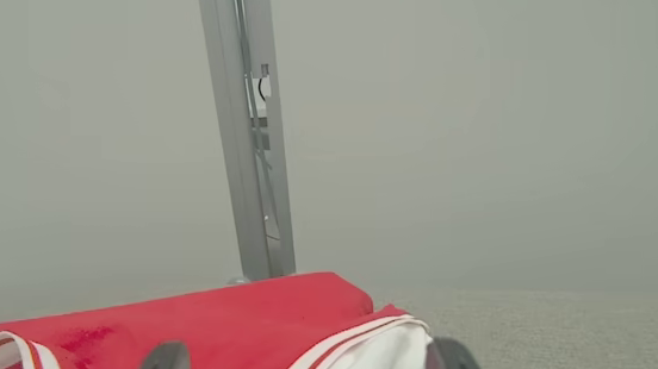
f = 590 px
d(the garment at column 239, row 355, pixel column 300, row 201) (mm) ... 471
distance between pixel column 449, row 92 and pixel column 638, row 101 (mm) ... 184
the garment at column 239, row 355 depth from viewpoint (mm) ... 266
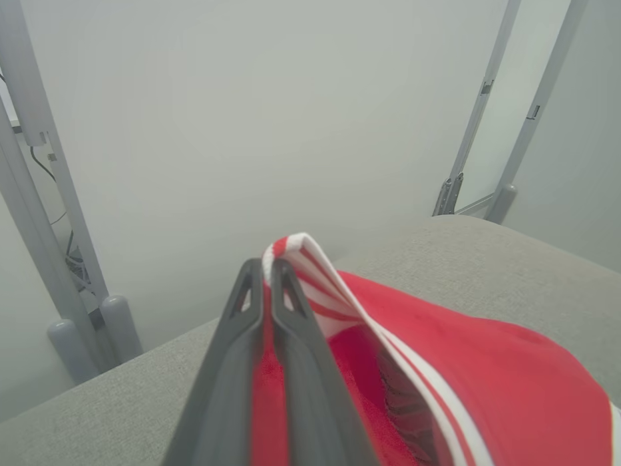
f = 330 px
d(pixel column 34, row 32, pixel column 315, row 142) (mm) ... 424
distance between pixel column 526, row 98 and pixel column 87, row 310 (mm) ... 1064
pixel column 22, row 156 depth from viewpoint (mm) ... 330
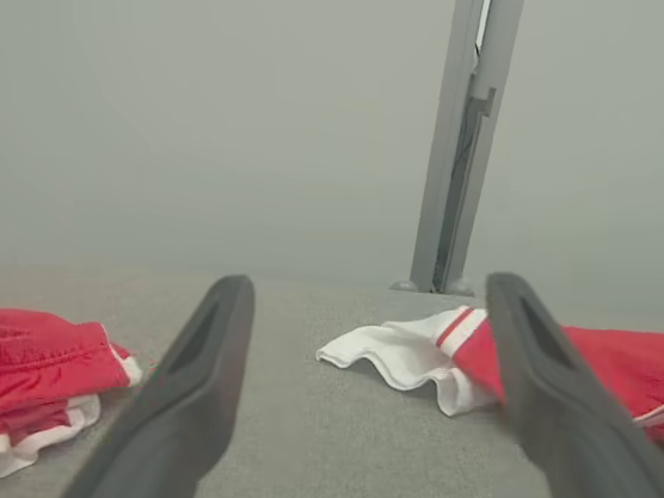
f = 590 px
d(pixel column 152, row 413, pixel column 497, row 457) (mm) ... 259
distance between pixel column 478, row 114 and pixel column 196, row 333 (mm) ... 660
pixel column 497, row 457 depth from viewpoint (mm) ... 296
